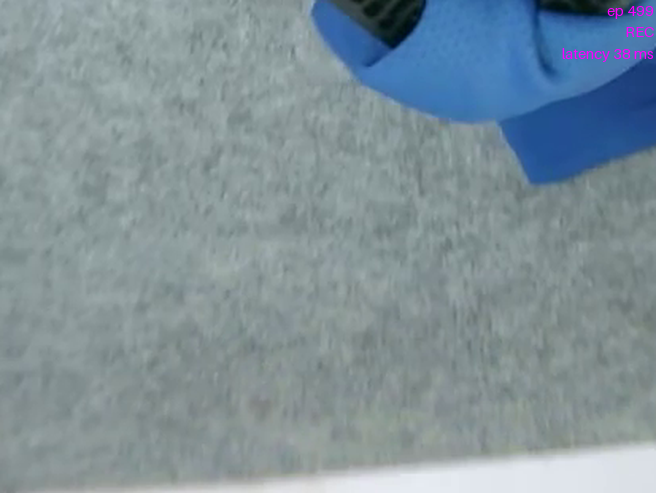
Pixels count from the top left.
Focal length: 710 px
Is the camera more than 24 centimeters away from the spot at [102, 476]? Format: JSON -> {"value": true}
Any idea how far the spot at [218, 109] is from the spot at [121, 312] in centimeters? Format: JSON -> {"value_cm": 13.3}
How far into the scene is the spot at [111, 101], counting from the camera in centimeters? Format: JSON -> {"value_cm": 33.1}
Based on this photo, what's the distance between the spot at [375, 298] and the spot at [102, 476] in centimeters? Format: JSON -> {"value_cm": 21.8}
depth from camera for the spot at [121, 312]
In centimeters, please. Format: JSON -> {"value_cm": 39.4}
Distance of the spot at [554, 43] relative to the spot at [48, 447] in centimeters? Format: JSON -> {"value_cm": 42.9}
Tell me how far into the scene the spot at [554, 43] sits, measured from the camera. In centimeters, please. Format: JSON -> {"value_cm": 10.7}
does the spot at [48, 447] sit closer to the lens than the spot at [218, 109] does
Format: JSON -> {"value": false}
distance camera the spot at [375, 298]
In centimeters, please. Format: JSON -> {"value_cm": 36.3}
